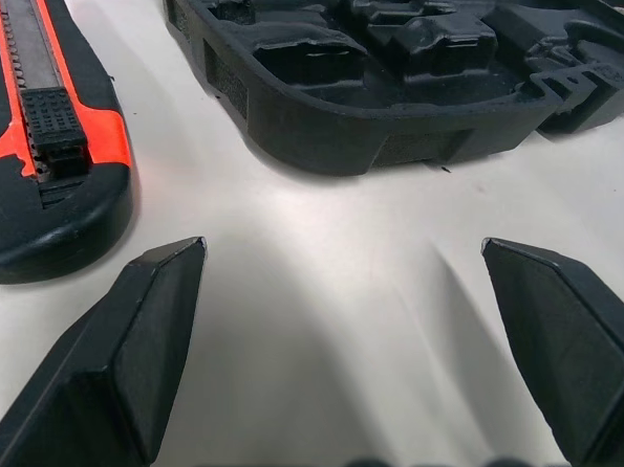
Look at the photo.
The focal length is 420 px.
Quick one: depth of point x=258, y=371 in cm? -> 9.5 centimetres
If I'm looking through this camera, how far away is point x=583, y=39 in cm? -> 22.2 centimetres
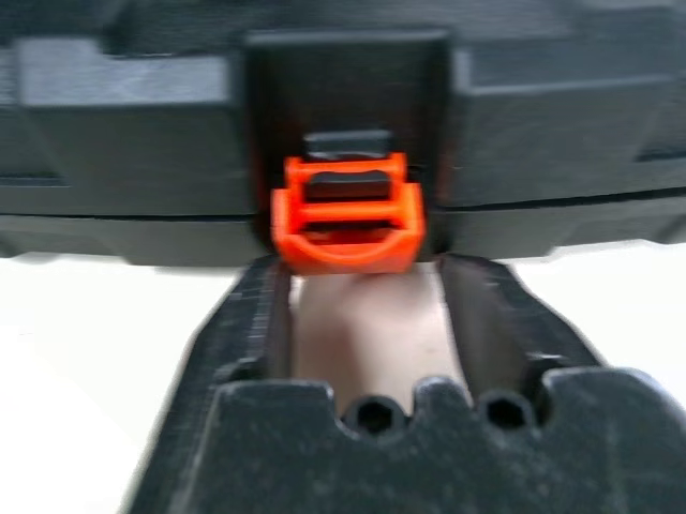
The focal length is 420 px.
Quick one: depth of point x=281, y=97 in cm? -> 7.9 centimetres
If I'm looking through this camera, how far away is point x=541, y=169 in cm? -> 8.4 centimetres
